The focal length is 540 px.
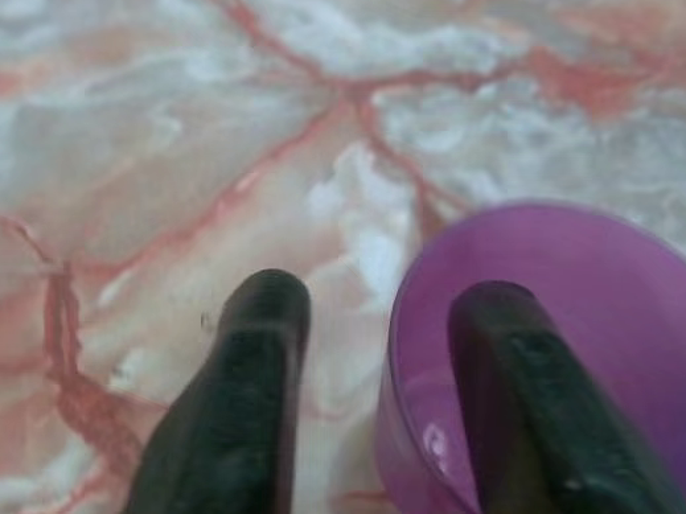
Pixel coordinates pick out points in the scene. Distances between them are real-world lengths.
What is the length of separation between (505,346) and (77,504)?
5.45 inches

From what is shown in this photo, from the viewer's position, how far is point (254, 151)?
232 mm

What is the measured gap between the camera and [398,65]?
0.273 meters

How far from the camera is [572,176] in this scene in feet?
0.791

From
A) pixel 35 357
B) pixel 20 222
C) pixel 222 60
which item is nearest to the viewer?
pixel 35 357

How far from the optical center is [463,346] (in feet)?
0.313

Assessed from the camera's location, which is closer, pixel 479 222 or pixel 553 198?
pixel 479 222

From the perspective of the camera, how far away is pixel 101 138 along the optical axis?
228 millimetres

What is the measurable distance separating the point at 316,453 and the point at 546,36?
0.853ft

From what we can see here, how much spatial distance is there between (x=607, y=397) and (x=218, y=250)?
159 mm

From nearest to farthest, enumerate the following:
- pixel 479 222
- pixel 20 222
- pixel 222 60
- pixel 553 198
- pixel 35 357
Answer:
1. pixel 479 222
2. pixel 35 357
3. pixel 20 222
4. pixel 553 198
5. pixel 222 60

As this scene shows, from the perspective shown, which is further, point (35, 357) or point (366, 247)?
point (366, 247)

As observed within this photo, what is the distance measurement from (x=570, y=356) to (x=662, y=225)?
191mm

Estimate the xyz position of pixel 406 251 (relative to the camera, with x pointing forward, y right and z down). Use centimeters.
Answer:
(21.0, 2.5, -0.2)

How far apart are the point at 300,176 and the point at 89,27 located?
14.2cm

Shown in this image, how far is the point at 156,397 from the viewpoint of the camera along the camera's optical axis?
0.170 metres

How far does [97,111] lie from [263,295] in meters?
0.185

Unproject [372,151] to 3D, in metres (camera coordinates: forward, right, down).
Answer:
(0.238, 0.013, -0.047)

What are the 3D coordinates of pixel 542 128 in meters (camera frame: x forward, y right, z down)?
(0.257, 0.096, -0.062)

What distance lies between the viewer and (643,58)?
0.297 meters

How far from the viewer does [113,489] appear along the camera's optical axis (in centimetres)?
15.4

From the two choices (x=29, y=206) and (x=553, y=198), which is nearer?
(x=29, y=206)

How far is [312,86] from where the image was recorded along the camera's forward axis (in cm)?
25.8
